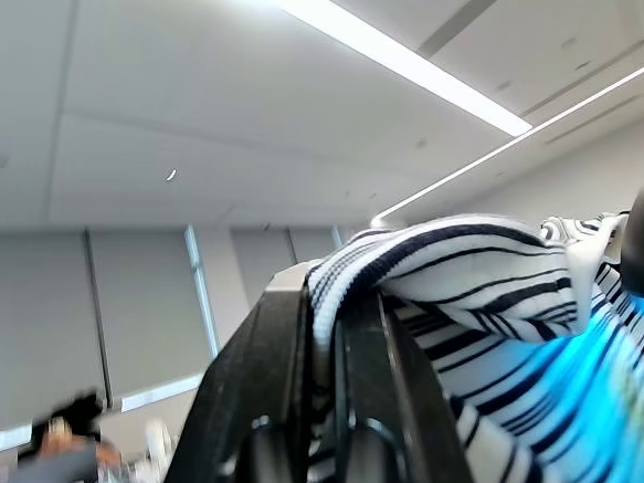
Give the depth of pixel (x=483, y=265) relative to the camera. Give it in cm. Reply in plain English.
Answer: The camera is separated from pixel (x=483, y=265) by 8.9 cm.
So how far away from us is pixel (x=437, y=294) in this picture, in cm? Reply in plain English.
Answer: Measured from the camera, pixel (x=437, y=294) is 8.4 cm away.
What's the depth to pixel (x=558, y=325), in cm? Reply in plain English.
Answer: The distance from the camera to pixel (x=558, y=325) is 9.7 cm.
Does pixel (x=510, y=466) fall at a range of less than 16 cm from the camera? Yes or no?
Answer: Yes.
Pixel (x=474, y=356) — depth, in cm? Reply in plain English.
Answer: Pixel (x=474, y=356) lies at roughly 10.2 cm from the camera.
What depth would a depth sensor at the camera report for pixel (x=482, y=252), in cm? Reply in plain English.
Answer: The estimated depth of pixel (x=482, y=252) from the camera is 8.9 cm.
